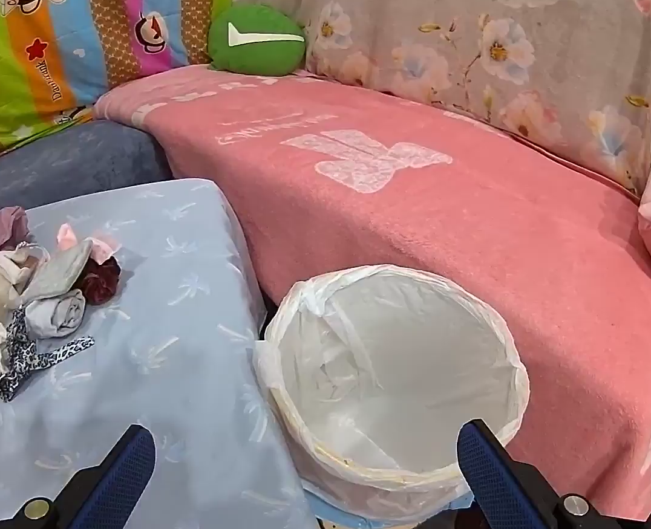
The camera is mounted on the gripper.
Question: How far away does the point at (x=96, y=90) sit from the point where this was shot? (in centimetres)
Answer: 94.5 cm.

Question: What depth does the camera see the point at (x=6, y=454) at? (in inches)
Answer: 7.7 in.

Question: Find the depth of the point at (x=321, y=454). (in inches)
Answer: 9.2 in.

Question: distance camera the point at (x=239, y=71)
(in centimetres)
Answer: 118.8 cm.

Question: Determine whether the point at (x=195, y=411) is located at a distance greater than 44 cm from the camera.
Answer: No.

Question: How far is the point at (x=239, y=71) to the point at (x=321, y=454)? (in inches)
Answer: 51.1 in.

